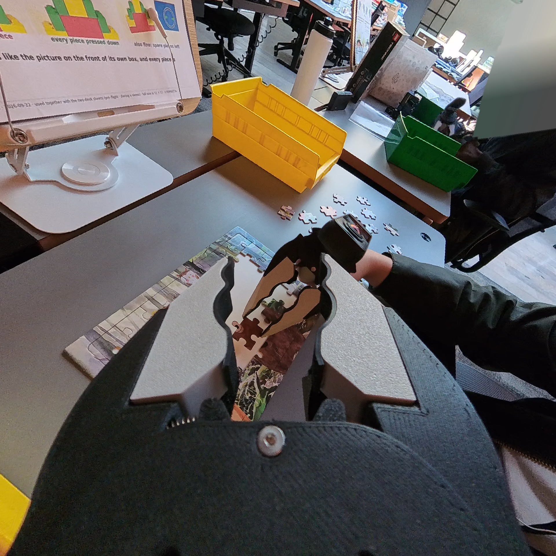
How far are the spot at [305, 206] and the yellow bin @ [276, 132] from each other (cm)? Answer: 16.5
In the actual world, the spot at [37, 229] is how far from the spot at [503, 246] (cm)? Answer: 168.7
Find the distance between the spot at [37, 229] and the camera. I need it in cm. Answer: 31.0
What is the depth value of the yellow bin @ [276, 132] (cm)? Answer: 49.3
